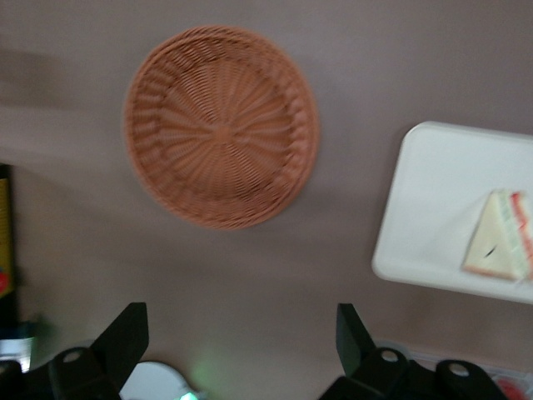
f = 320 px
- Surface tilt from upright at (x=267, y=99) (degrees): 89
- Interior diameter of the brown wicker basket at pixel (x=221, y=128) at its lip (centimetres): 27.4
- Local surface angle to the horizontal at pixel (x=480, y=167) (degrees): 1
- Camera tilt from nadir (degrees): 16
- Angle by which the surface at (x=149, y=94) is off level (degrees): 57
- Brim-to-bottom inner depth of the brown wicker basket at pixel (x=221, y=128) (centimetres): 4.5
